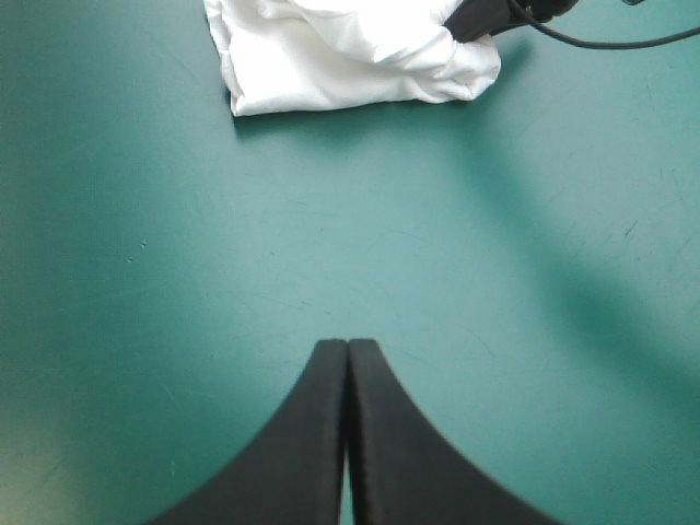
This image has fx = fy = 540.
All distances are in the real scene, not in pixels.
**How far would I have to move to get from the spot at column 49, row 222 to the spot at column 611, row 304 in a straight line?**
41.1 centimeters.

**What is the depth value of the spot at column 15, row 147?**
38.0 centimeters.

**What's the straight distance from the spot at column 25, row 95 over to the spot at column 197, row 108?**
11.9 centimeters.

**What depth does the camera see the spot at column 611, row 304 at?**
41.8 centimeters.

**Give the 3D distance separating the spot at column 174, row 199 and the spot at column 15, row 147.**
11.3 centimeters.

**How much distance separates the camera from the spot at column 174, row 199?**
38.7 centimeters.

